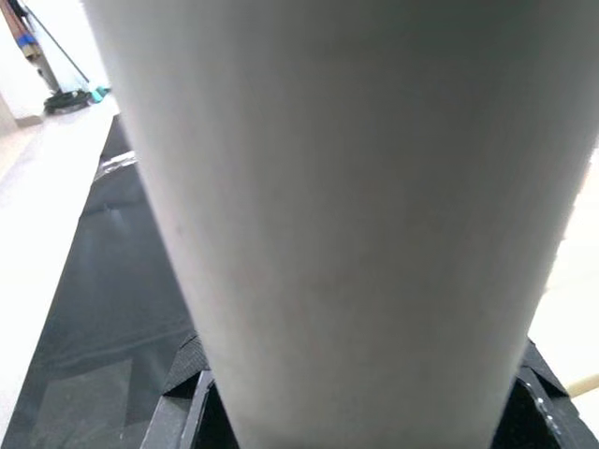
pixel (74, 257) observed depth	314 mm
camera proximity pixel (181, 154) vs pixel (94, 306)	pixel (181, 154)
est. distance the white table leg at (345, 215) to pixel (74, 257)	336 mm
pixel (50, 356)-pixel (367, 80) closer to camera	pixel (367, 80)
